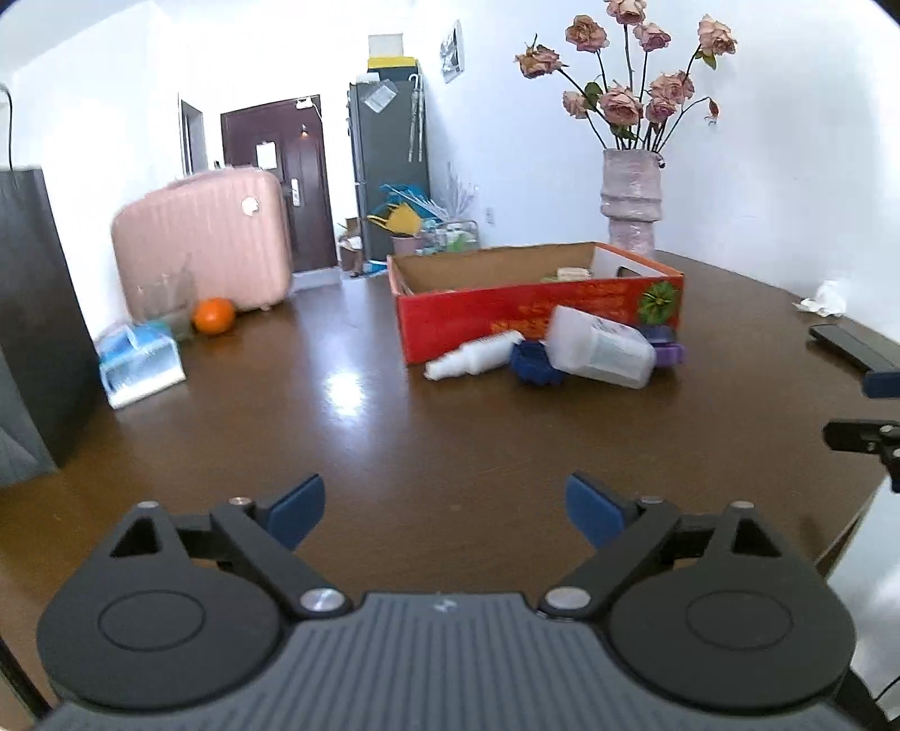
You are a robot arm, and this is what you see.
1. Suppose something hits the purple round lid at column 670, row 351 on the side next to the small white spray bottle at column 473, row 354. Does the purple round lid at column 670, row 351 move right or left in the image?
right
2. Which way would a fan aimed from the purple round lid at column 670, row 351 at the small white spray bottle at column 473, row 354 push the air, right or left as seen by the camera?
left
